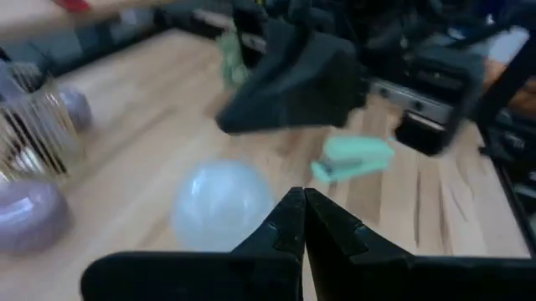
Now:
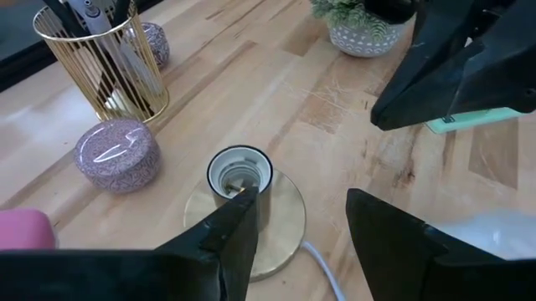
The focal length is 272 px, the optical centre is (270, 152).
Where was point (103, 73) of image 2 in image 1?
[12, 136]
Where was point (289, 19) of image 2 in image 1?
[208, 89]
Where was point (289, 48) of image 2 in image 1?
[207, 112]
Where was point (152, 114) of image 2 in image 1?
[64, 172]
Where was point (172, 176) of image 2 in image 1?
[80, 233]
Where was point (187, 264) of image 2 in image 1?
on the gripper
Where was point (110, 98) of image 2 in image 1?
[18, 159]
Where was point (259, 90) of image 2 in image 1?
[175, 150]
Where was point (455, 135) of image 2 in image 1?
[337, 184]
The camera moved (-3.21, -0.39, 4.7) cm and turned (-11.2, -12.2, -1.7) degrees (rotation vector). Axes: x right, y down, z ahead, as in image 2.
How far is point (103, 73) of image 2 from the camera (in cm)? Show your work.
Same point in image 1: (12, 136)
Lens distortion: small
With the camera's turn undone = (12, 136) rotated by (11.2, 12.2, 1.7) degrees = (100, 82)
Shift in y = 82 - 73 = 9 px, too small to triangulate
Depth by eye: about 22.9 cm
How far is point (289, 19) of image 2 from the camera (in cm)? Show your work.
Same point in image 1: (208, 89)
Lens distortion: small
With the camera's turn undone = (208, 89) rotated by (11.2, 12.2, 1.7) degrees = (268, 31)
Shift in x = 268 - 289 = -21 px
Pixels from centre = 268 - 270 = -2 px
Depth = (focal length * move right - pixels from centre * move ahead) / shift = (272 * (-3.21) - (-2) * 4.7) / (-21) = (-873.12 - (-9.4)) / (-21) = -863.72 / (-21) = 41.1 cm
